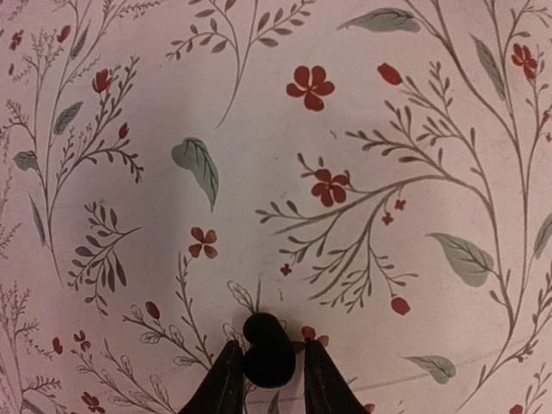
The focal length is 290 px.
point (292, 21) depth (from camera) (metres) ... 0.097
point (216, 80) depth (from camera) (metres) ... 0.102
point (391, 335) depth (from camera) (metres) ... 0.095
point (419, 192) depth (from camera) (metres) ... 0.093
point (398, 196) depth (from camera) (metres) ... 0.094
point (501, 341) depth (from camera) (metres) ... 0.088
